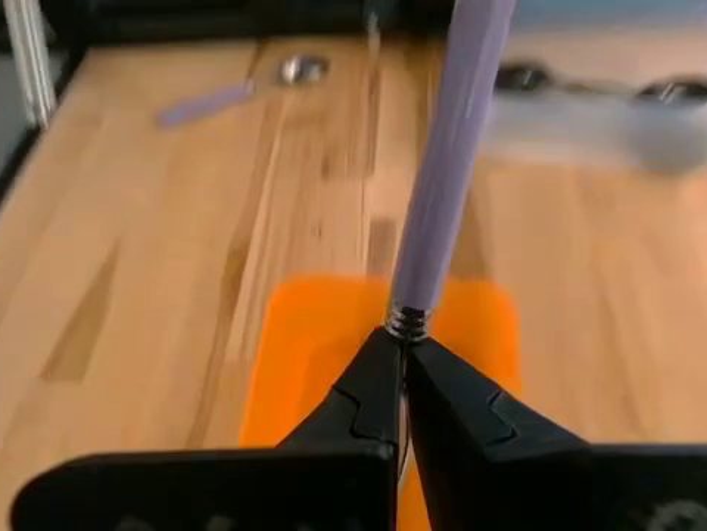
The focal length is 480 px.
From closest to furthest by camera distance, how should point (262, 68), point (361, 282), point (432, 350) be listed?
1. point (432, 350)
2. point (361, 282)
3. point (262, 68)

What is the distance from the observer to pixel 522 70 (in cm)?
39.8

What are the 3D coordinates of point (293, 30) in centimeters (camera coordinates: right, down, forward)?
(-5.9, -23.4, 47.2)

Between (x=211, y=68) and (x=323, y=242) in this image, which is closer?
(x=323, y=242)

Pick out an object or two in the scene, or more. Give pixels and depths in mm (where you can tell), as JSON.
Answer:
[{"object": "pale lavender handle", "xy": [442, 176], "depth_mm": 94}, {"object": "clear bin", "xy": [637, 96]}]

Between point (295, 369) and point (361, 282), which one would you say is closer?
point (295, 369)

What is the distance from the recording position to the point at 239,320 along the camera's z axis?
0.325m

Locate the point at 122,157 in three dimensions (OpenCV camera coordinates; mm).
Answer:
(-202, -95, 421)

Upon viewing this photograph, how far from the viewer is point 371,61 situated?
0.445 metres

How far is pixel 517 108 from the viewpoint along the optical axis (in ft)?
1.239

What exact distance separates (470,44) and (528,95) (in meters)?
0.336

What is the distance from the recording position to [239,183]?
0.388 metres

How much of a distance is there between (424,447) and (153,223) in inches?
13.65

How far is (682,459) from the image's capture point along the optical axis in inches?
1.35

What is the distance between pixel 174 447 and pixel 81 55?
1.435 feet

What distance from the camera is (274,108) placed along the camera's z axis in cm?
42.9

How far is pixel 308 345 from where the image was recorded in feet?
1.008

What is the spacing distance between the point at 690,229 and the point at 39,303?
465mm
